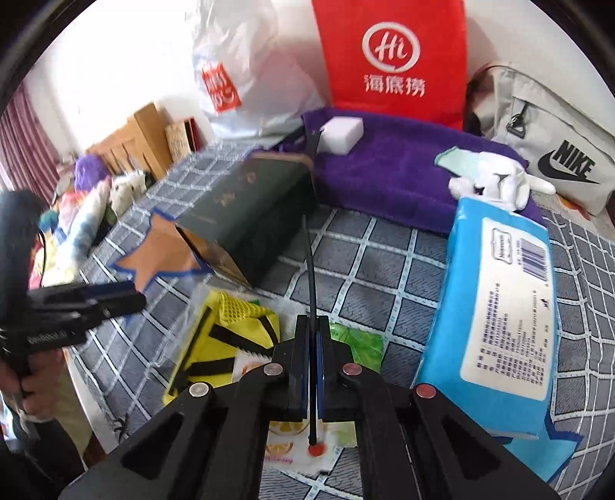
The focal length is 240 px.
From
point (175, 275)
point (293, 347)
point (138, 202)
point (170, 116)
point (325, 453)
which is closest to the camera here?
point (293, 347)

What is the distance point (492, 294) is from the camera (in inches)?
4.15

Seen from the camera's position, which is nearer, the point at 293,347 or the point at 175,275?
the point at 293,347

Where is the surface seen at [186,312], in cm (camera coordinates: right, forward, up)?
(-11.9, 19.9, -4.8)

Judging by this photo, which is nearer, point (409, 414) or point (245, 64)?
point (409, 414)

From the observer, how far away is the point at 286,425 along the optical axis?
0.430 feet

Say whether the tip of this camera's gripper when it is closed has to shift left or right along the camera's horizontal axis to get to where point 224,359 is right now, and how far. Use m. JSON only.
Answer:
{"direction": "left", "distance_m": 0.063}

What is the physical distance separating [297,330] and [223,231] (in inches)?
3.87

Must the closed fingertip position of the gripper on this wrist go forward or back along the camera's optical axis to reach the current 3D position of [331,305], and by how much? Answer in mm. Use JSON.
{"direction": "forward", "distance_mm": 54}

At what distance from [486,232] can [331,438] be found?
0.171 meters

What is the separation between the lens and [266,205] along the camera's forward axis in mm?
181

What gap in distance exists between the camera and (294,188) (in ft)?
0.662

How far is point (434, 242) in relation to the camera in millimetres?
202

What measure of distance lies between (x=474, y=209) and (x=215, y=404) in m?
0.193

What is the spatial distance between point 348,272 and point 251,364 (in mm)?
108

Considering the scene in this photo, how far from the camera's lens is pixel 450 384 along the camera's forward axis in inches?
3.42

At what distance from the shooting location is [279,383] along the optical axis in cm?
7.3

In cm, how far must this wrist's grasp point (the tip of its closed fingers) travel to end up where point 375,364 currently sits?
4.6

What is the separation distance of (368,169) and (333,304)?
18.4 cm

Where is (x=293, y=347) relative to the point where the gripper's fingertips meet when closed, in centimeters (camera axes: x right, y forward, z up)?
(-0.9, -3.5, 0.1)

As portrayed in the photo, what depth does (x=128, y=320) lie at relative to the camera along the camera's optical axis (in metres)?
0.201

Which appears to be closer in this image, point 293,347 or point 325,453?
point 293,347

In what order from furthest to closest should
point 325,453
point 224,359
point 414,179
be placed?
point 414,179 → point 224,359 → point 325,453

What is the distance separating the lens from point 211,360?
0.485 feet

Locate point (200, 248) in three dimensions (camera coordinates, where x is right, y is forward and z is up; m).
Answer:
(-0.100, 0.194, 0.012)

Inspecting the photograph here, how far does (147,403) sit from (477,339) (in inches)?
9.93

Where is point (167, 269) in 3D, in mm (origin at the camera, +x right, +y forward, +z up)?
(-167, 237, -9)
